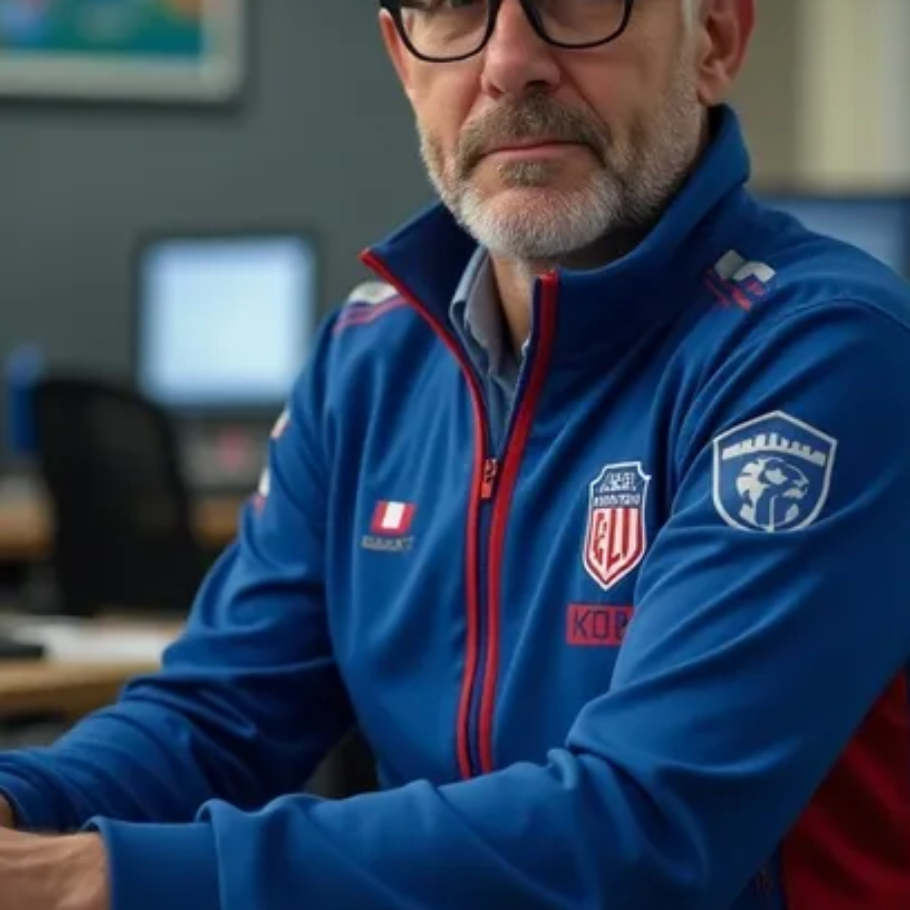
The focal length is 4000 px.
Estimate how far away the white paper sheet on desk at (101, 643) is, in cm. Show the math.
Opposite edges: (0, 627), (180, 630)
True span: about 20.9 cm
Apparent span = sqrt((180 - 0)^2 + (630 - 627)^2) = 180 px
Distance from the camera = focal length * true span / apparent span = 4000 * 20.9 / 180 = 464.4 cm
